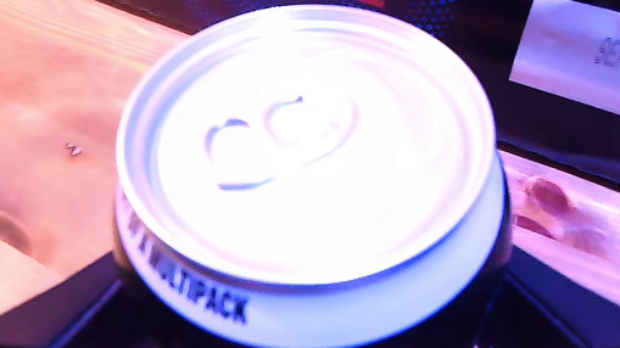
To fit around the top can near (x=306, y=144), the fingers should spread 5.3 centimetres.
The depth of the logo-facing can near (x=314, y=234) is 6.9 centimetres.
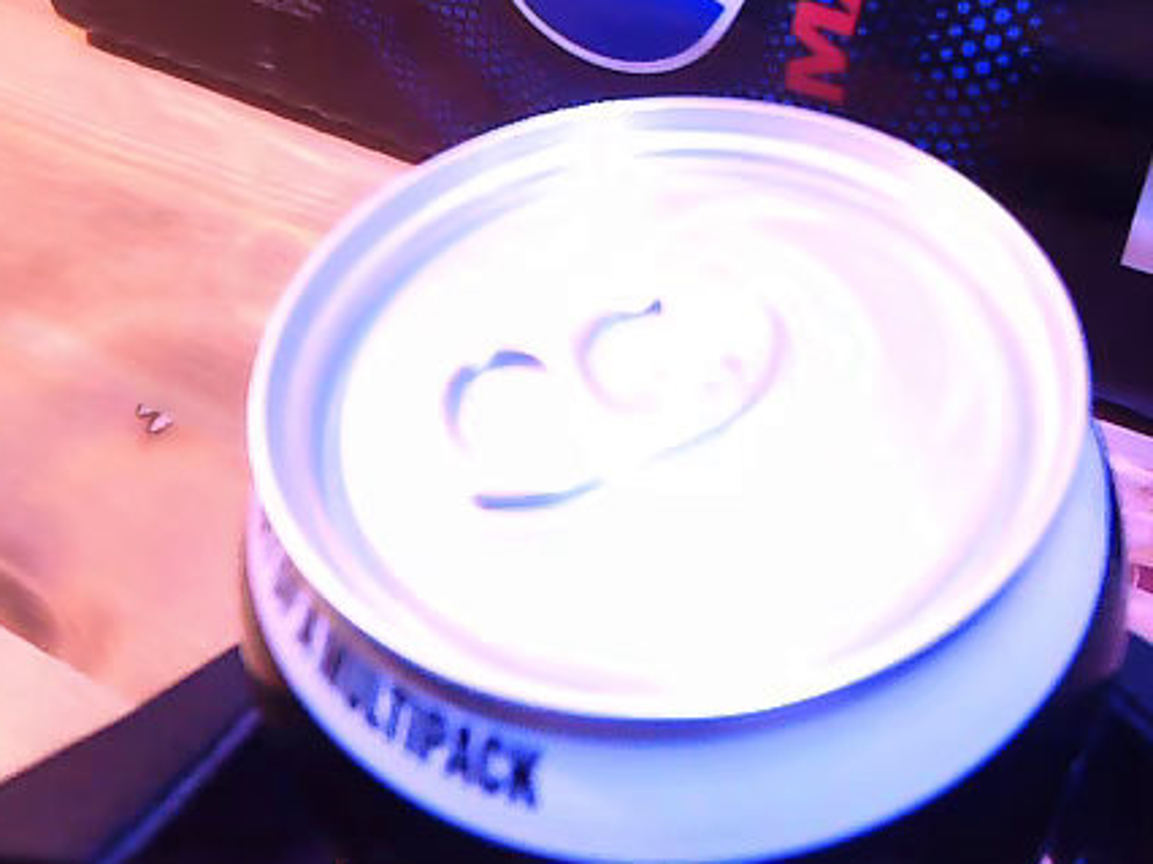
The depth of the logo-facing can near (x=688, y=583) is 7.0 centimetres.
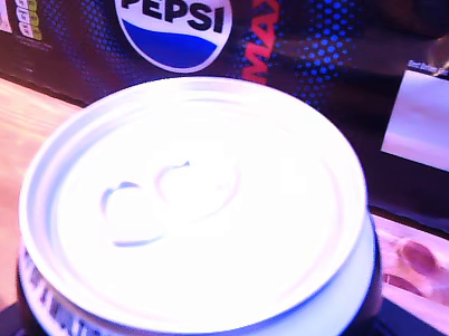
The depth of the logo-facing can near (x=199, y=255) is 7.2 centimetres.
